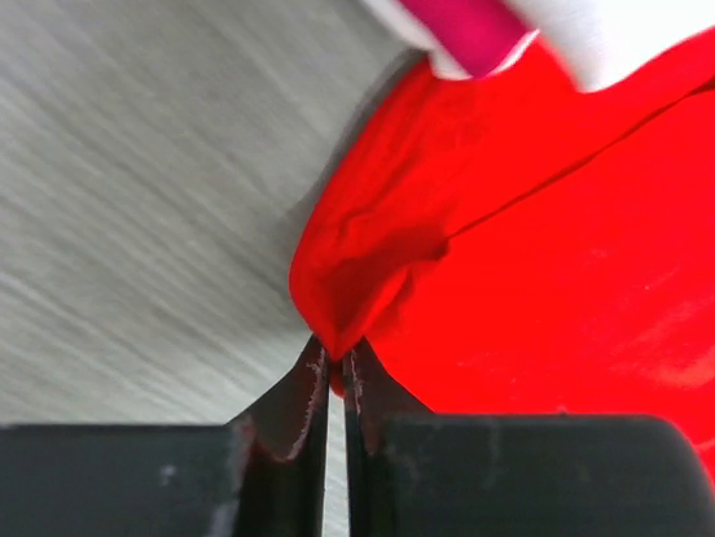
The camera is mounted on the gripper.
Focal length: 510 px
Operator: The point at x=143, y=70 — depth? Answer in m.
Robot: Its depth is about 0.119 metres.
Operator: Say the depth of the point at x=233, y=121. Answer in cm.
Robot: The point at x=233, y=121 sits about 12.9 centimetres away.
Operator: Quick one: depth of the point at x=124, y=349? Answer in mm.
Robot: 141 millimetres from the camera.
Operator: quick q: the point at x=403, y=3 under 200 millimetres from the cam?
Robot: Yes.
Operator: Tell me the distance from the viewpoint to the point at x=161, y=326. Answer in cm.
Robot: I'd estimate 14.1 centimetres.
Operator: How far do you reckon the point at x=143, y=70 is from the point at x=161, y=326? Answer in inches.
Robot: Just about 2.6 inches.
